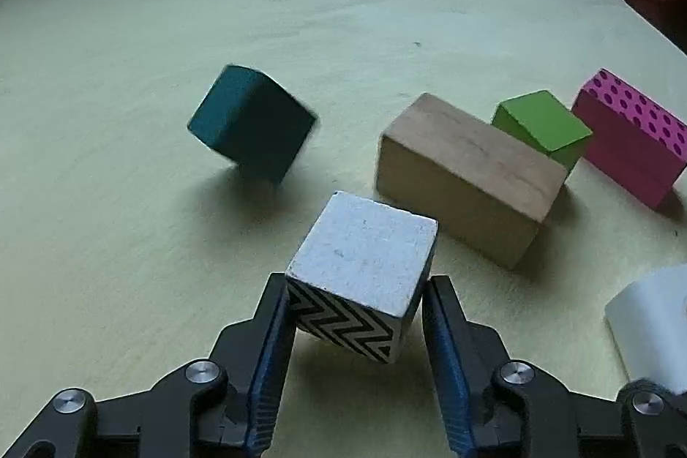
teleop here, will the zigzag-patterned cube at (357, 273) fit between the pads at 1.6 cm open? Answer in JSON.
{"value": false}
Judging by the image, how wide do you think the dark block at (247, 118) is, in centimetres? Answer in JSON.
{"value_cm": 3.7}
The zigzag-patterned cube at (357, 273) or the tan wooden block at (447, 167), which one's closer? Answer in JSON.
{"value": "zigzag-patterned cube"}
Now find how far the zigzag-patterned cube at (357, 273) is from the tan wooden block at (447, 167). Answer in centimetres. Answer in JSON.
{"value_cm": 5.4}
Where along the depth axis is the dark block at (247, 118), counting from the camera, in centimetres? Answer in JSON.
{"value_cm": 13.8}
